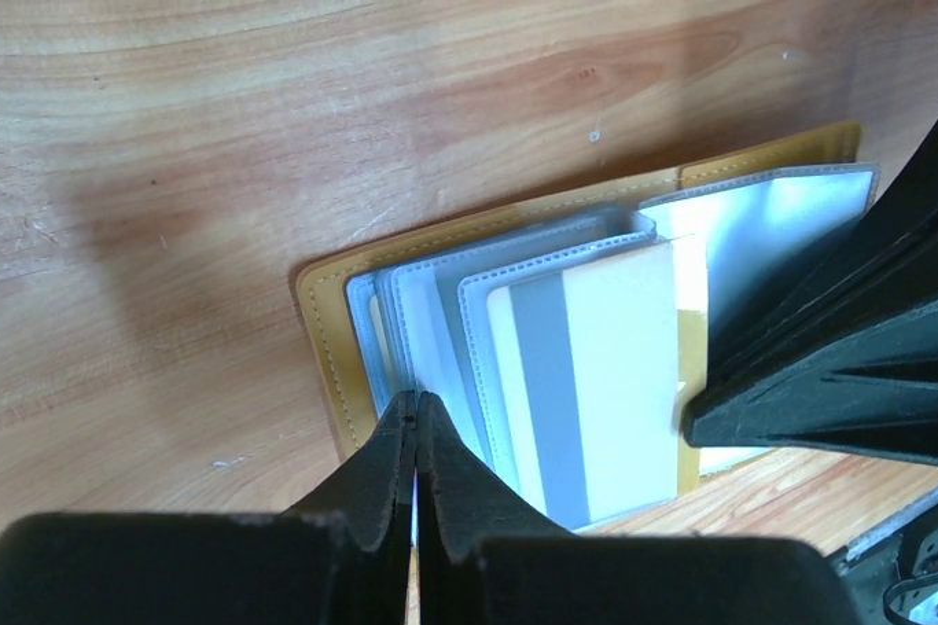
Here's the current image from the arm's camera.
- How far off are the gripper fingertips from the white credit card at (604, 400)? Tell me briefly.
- Estimated at 2.0 inches.
